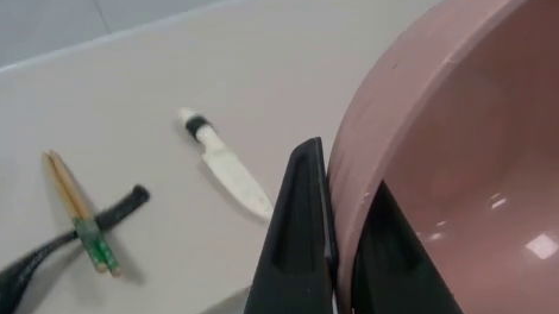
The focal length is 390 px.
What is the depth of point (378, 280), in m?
0.072
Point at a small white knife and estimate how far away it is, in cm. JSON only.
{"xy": [232, 174], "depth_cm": 35.9}
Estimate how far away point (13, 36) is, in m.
0.590
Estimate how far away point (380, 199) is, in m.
0.088
